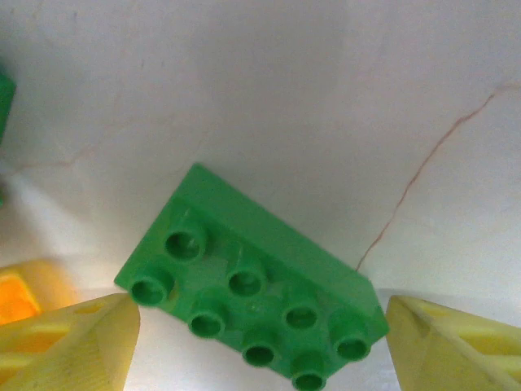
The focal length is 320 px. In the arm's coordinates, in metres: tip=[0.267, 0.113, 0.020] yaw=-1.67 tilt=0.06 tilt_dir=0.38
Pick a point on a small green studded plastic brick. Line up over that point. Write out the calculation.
Small green studded plastic brick: pixel (217, 262)
Spot straight below the gripper: (263, 309)
Error right in the image ≈ -0.010 m
Error up in the image ≈ 0.024 m
Image right, in the arm's axes = (cos(yaw), sin(yaw)) = (cos(-1.67), sin(-1.67)) = (-0.099, -0.995)
Image up, in the arm's axes = (-sin(yaw), cos(yaw)) = (0.995, -0.099)
Move = error right × image right + error up × image up = -0.010 × (-0.099, -0.995) + 0.024 × (0.995, -0.099) = (0.025, 0.008) m
Target = tip + move = (0.267, 0.113) + (0.025, 0.008) = (0.292, 0.121) m
Distance to move = √(0.025² + 0.008²) = 0.026 m
Already lined up (within 0.02 m)? 0.026 ≥ 0.02, so no
